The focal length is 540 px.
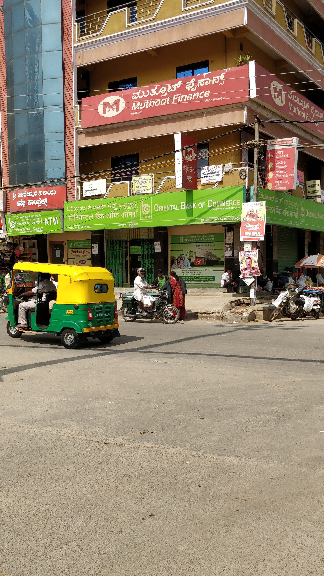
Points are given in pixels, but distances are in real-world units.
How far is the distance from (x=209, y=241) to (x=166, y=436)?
19.2 m

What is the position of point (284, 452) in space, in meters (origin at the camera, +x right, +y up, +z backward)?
(1.15, -1.55, -4.95)

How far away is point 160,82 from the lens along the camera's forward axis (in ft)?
81.3

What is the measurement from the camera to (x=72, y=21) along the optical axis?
2617 centimetres

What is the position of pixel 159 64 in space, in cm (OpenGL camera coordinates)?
(-10, 1044, -2567)

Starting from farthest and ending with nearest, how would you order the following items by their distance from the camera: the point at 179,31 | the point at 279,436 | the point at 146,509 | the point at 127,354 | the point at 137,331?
the point at 179,31 → the point at 137,331 → the point at 127,354 → the point at 279,436 → the point at 146,509

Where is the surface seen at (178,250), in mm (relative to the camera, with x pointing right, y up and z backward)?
(763, 1726, -25146)

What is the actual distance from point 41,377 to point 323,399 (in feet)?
14.7

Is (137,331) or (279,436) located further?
(137,331)

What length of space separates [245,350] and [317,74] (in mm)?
22472

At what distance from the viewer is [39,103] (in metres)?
26.8

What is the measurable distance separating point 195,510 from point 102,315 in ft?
27.9

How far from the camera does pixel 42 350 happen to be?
38.7 ft

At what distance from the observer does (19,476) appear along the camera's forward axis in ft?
14.9

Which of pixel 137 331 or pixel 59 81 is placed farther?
pixel 59 81

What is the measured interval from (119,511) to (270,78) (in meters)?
21.8

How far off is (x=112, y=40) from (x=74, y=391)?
71.1 ft

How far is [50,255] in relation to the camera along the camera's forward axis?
2958cm

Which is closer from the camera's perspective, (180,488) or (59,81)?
(180,488)

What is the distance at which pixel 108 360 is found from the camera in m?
10.3

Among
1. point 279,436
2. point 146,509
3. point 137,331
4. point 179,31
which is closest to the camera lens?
point 146,509

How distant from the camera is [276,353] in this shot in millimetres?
11026

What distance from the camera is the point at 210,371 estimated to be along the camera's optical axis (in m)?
9.08
